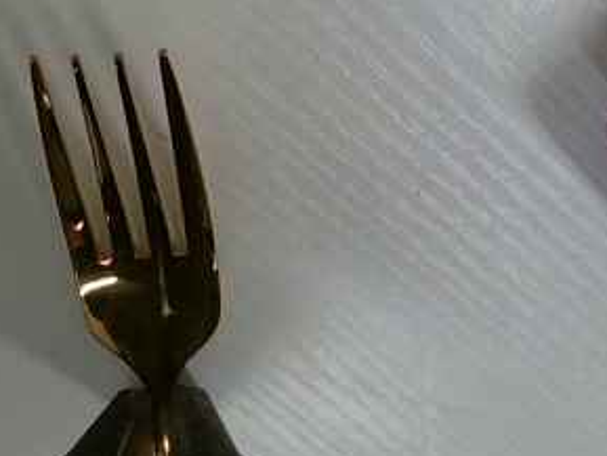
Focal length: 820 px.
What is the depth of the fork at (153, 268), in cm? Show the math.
Actual size: about 2.3 cm
Edge pixels: (78, 286), (215, 254)
Size in the image = sqrt((215 - 78)^2 + (286 - 254)^2) = 141 px
Depth = focal length * actual size / size in the image = 820 * 2.3 / 141 = 13.4 cm
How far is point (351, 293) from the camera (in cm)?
13.6
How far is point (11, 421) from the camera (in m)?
0.15
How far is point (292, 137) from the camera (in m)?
0.12
